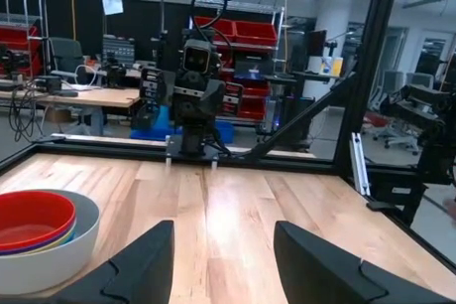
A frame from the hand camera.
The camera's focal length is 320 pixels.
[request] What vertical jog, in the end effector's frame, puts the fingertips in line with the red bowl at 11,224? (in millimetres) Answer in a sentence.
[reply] The gripper's vertical error to the red bowl at 11,224, expressed in its own frame, is 124 mm down.
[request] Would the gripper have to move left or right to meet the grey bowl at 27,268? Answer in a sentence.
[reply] To line up with the grey bowl at 27,268, the gripper must shift left.
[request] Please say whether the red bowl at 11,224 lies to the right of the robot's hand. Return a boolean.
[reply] false
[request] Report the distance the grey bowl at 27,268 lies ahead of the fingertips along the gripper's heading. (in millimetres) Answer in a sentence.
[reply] The fingertips would draw level with the grey bowl at 27,268 after a forward move of 158 mm.
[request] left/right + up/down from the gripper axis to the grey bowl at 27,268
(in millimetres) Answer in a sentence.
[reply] To line the gripper up with the grey bowl at 27,268 in its own frame, it should move 171 mm left and 124 mm down.
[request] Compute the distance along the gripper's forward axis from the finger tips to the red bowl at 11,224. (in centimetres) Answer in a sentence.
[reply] The fingertips would draw level with the red bowl at 11,224 after a forward move of 24.7 cm.
